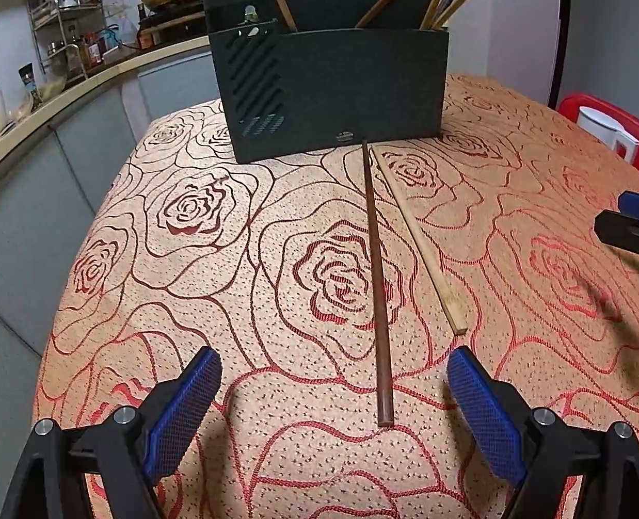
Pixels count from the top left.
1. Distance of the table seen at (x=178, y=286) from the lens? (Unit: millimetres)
179 mm
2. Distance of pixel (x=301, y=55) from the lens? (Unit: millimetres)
220 mm
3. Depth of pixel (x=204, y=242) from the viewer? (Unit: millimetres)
206 mm
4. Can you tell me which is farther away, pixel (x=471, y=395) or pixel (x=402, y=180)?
Pixel (x=402, y=180)
